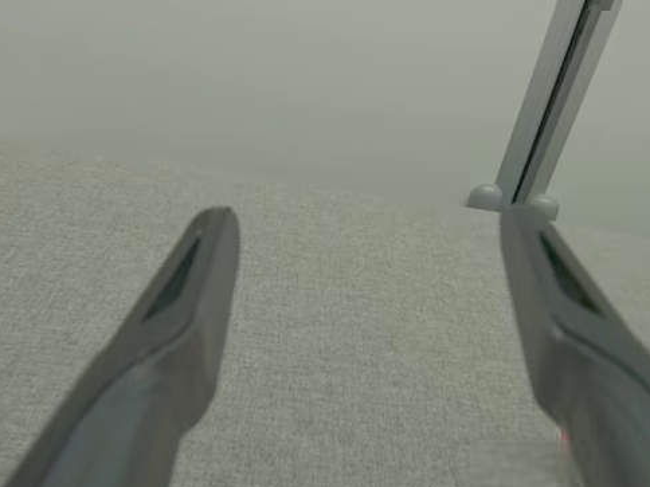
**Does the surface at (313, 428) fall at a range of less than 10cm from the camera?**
no

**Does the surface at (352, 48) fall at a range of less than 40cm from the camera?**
no

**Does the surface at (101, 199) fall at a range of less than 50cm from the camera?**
yes

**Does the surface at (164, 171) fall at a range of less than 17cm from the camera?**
no

